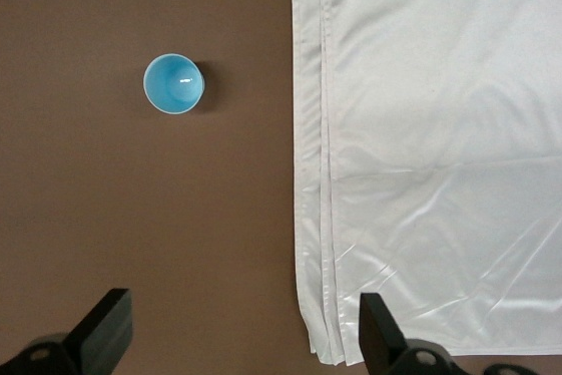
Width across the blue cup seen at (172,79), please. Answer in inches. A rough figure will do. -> 4in.
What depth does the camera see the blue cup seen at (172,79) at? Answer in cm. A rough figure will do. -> 58cm.
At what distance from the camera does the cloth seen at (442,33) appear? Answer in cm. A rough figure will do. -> 57cm.
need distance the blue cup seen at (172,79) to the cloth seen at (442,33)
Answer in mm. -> 405mm.
